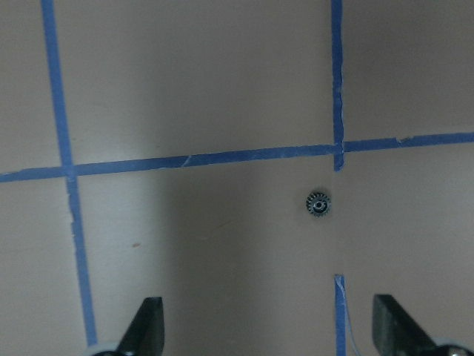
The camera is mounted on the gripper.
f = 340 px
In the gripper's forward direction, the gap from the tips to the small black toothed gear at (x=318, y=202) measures 164 millimetres.
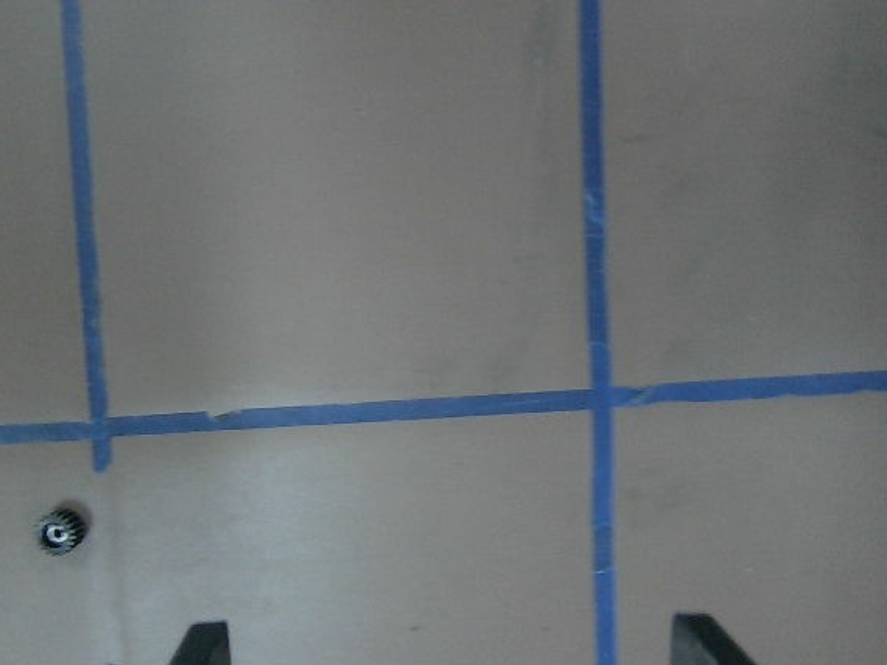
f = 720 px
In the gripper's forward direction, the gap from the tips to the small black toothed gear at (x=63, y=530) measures 200 millimetres.
